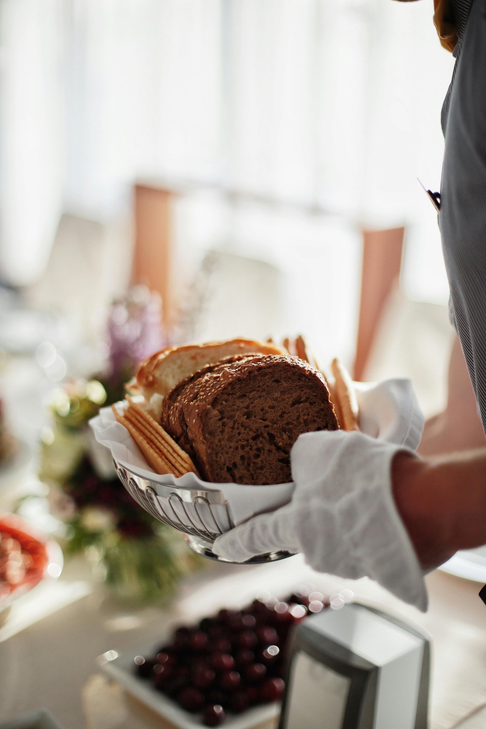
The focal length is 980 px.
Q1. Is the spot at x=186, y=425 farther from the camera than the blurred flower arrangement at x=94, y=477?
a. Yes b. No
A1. b

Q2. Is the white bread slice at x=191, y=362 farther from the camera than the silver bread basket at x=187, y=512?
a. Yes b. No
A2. a

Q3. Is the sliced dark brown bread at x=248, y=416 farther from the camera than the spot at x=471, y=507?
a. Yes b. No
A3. a

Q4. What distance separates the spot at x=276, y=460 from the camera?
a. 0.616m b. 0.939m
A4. a

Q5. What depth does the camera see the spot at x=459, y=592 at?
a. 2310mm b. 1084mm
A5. b

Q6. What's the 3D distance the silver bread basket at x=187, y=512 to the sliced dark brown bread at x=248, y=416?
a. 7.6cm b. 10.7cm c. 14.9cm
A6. a

